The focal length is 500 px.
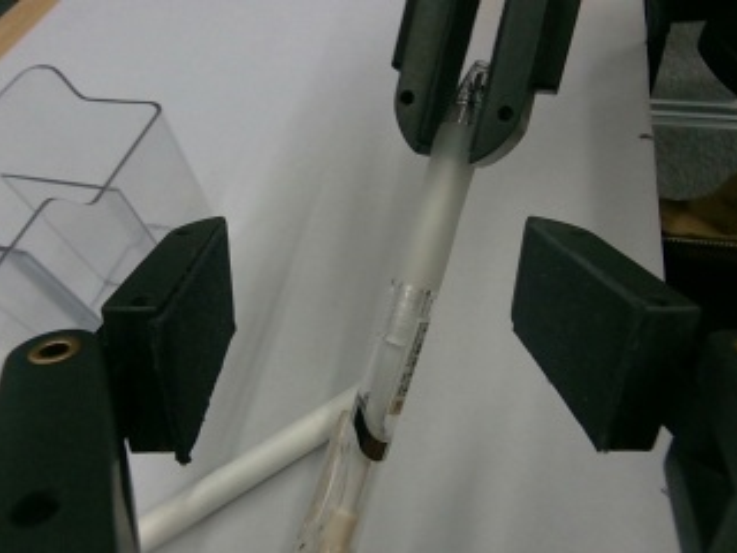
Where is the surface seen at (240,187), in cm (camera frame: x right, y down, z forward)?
(-7.5, -5.2, 28.9)

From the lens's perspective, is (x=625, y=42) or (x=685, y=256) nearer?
(x=685, y=256)

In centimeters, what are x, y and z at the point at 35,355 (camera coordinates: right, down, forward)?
(-4.8, 1.1, 6.8)

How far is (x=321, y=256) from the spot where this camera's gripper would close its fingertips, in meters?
0.146

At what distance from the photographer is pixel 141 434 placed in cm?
7.7

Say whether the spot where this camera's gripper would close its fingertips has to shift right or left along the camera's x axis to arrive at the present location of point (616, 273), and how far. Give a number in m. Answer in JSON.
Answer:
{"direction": "right", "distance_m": 0.037}

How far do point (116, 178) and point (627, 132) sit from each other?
25.9 cm

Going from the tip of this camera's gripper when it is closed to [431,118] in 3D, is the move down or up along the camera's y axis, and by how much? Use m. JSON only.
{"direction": "up", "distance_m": 0.036}

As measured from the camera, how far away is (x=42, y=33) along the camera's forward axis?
430 millimetres

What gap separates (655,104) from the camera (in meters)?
1.245

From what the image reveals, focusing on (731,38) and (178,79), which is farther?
(178,79)

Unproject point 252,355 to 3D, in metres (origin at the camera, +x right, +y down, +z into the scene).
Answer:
(-0.054, 0.037, 0.227)

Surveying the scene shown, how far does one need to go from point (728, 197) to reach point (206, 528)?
35.9 cm

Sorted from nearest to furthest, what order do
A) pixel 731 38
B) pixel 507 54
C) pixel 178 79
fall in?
pixel 507 54 → pixel 731 38 → pixel 178 79

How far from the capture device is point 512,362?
212 millimetres

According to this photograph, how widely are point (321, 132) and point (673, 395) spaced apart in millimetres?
265

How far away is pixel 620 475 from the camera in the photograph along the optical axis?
184 millimetres

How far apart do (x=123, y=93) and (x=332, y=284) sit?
9.65 inches

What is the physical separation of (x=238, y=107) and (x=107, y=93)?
114 millimetres

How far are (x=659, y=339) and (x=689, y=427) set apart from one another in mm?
13

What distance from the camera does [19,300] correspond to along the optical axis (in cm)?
14.6

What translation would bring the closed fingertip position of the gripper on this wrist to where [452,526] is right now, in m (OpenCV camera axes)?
(0.027, 0.087, 0.068)

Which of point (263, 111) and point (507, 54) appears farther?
point (263, 111)

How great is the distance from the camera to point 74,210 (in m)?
0.161

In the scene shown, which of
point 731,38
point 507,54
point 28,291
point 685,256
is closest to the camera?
point 507,54

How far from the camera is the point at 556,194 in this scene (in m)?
0.262

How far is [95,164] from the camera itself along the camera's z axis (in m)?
0.223
